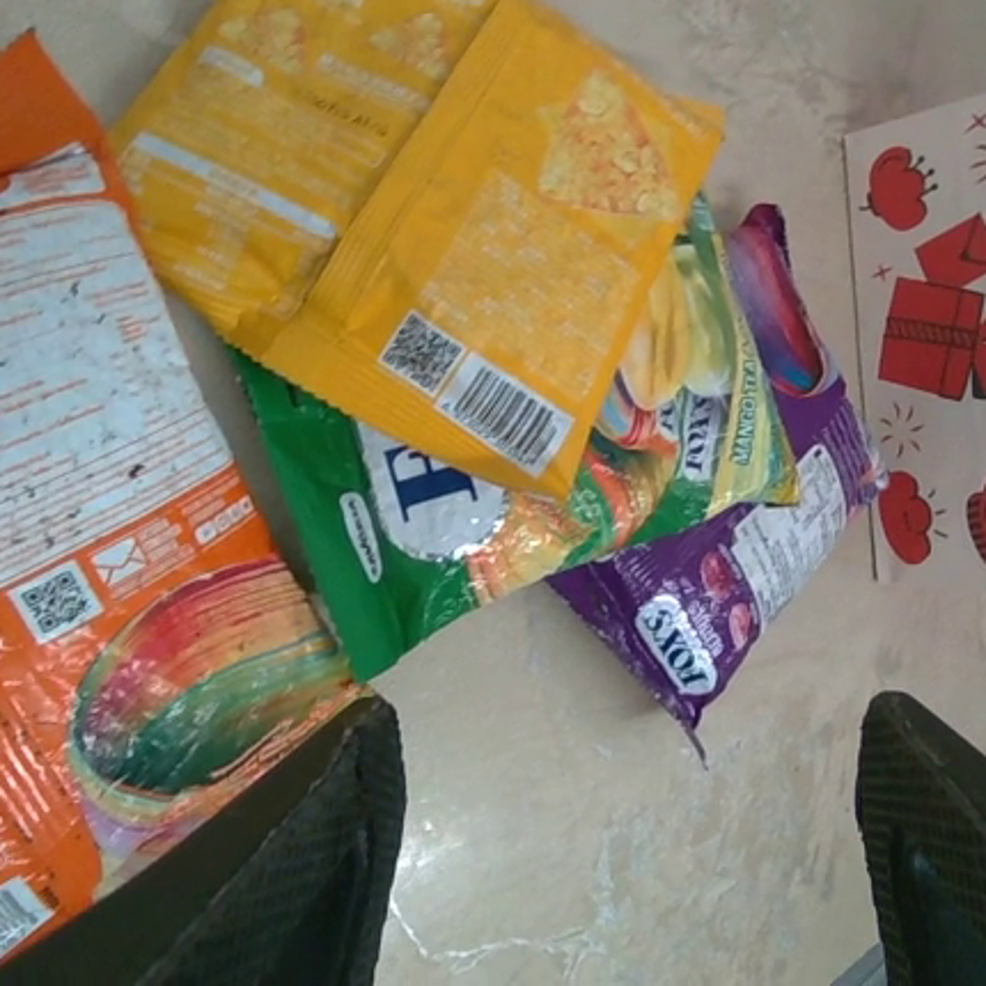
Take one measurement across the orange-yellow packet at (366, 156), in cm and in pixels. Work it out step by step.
True size ≈ 12.4 cm
Endpoints: (189, 39), (629, 330)
Apparent size = √((629 − 189)² + (330 − 39)²) = 528 px
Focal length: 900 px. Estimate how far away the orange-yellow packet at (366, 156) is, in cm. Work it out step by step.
Depth = focal length × true size ÷ apparent size = 900 × 12.4 ÷ 528 = 21.1 cm
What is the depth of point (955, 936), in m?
0.07
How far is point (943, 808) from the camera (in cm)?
7.2
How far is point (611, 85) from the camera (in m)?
0.25
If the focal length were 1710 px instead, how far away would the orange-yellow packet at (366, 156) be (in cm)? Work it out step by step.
Depth = focal length × true size ÷ apparent size = 1710 × 12.4 ÷ 528 = 40.2 cm
